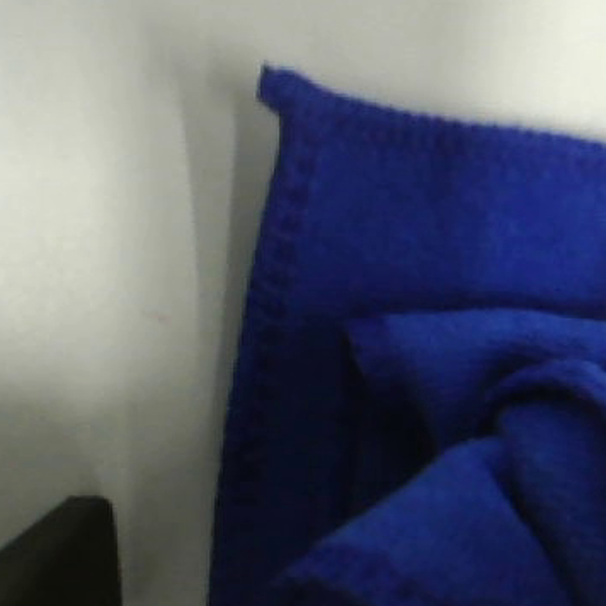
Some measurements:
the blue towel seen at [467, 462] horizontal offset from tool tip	right by 1.3 cm
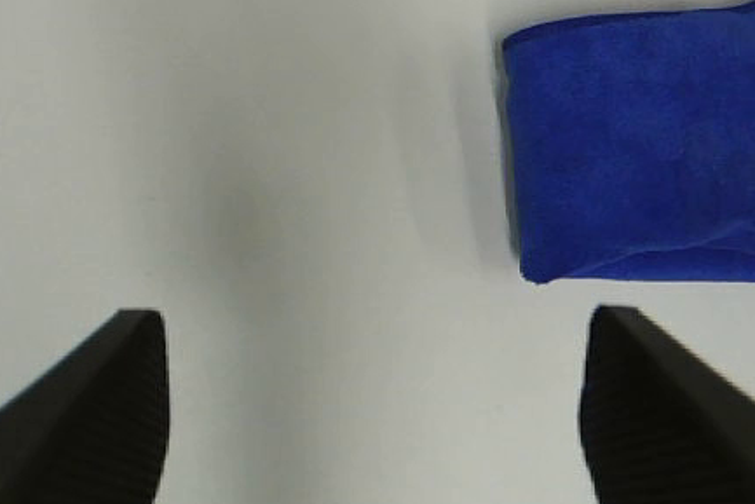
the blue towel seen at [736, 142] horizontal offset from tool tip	right by 15.7 cm
